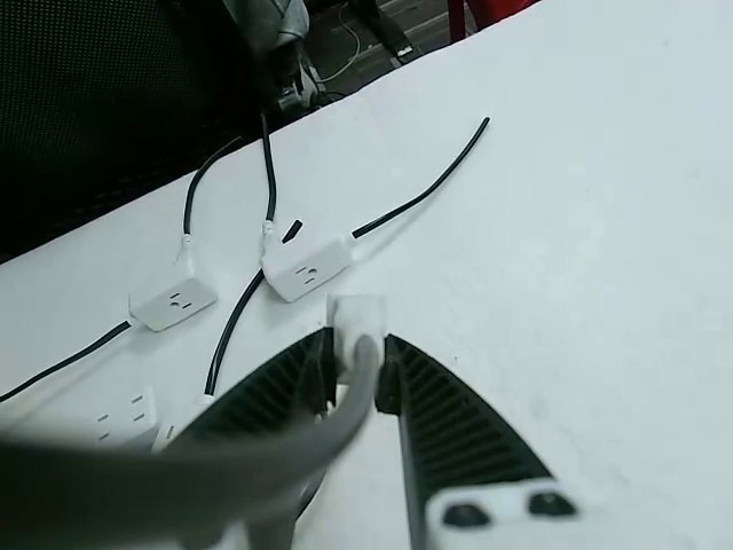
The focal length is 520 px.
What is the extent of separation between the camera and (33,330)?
38.3cm

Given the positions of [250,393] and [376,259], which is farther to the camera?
[376,259]

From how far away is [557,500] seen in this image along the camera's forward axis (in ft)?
0.250

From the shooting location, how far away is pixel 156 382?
12.56 inches

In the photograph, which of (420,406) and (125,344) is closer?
(420,406)

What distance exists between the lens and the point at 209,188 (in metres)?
0.407

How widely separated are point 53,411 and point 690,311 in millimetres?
367

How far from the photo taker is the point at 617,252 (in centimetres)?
26.8

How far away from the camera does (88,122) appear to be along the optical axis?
1.697 feet

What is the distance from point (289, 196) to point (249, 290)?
0.081 metres

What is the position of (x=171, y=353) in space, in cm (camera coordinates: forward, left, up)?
(32.7, 11.9, -5.4)

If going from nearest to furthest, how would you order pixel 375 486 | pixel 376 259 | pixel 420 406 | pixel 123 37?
pixel 420 406 < pixel 375 486 < pixel 376 259 < pixel 123 37

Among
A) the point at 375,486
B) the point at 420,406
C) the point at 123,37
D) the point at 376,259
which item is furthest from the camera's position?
the point at 123,37

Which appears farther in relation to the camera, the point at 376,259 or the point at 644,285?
the point at 376,259

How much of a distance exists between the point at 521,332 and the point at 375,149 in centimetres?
17.4

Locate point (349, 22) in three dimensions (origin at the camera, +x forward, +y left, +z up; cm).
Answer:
(177.4, 3.6, 83.2)

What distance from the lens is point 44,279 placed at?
414mm

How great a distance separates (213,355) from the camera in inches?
12.42

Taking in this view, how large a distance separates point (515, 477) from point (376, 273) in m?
0.228

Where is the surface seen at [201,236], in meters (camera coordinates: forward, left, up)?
(0.379, 0.116, 0.022)

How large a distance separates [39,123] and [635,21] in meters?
0.512

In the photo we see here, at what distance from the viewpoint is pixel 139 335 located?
0.345 meters

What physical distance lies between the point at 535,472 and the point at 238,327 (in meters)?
0.258
